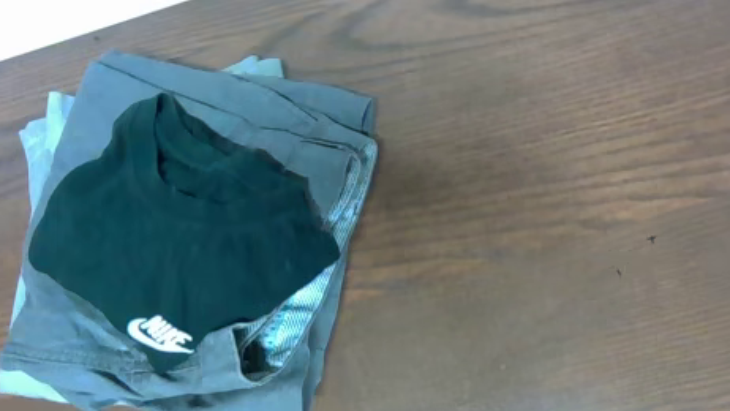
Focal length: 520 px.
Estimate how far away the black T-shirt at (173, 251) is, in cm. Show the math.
Real span: about 15.2 cm
Opposite edges: (114, 323), (257, 150)
Apparent span = sqrt((257 - 114)^2 + (323 - 150)^2) = 224 px
Depth = focal length * real span / apparent span = 520 * 15.2 / 224 = 35.3 cm
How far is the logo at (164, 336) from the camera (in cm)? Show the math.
Real span: about 4.1 cm
Opposite edges: (133, 321), (192, 350)
Apparent span = sqrt((192 - 133)^2 + (350 - 321)^2) = 66 px
Depth = focal length * real span / apparent span = 520 * 4.1 / 66 = 32.3 cm
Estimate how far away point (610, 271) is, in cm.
40.0
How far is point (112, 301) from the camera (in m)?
0.336
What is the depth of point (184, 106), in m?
0.413
